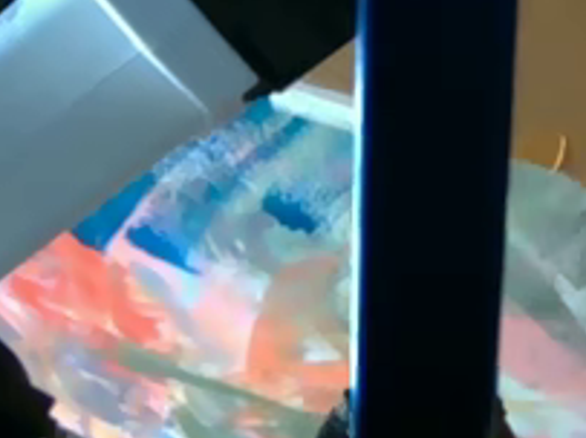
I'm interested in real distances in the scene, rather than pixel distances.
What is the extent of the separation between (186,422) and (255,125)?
467mm

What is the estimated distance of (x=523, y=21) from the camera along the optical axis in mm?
796

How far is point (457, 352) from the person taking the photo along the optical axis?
0.240 ft

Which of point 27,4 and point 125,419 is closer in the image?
point 27,4

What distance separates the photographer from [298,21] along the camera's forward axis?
0.215 meters

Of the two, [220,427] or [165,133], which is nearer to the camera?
[165,133]

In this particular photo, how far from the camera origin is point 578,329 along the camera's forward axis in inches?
39.91

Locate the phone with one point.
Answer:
(440,61)

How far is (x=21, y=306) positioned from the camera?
1153 mm

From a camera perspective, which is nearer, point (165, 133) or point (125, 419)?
point (165, 133)

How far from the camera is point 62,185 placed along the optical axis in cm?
25.4

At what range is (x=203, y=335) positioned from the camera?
3.700ft

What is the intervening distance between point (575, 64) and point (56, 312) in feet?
2.205

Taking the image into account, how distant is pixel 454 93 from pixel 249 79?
0.534 ft

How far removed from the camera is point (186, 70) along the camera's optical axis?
0.226 meters

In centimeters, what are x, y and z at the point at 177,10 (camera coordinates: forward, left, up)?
(21.9, 2.6, 4.9)

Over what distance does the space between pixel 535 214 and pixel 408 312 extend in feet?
2.931

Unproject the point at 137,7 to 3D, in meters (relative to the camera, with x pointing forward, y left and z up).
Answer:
(0.221, 0.036, 0.050)
